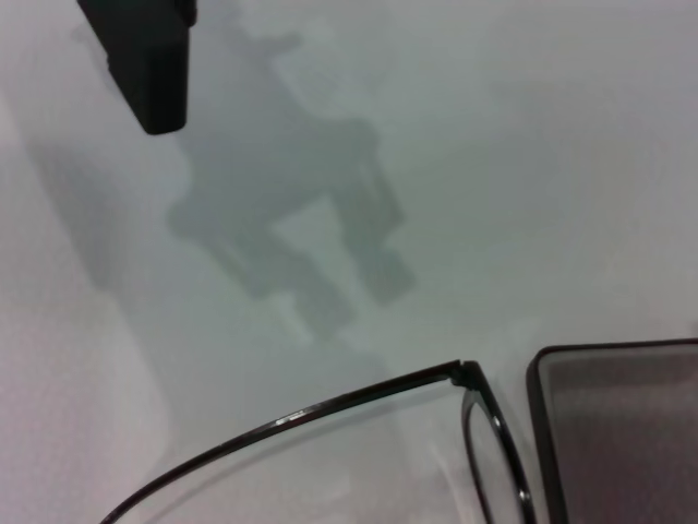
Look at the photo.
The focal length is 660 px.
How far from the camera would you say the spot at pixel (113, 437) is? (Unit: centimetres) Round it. Maybe 24cm.
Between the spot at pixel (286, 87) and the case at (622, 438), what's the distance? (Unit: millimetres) approx 198mm
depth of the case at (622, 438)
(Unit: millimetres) Somewhere near 240mm.
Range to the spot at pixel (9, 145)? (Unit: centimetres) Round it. It's 29cm away.
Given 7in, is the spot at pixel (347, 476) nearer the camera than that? no
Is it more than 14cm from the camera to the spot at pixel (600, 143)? yes
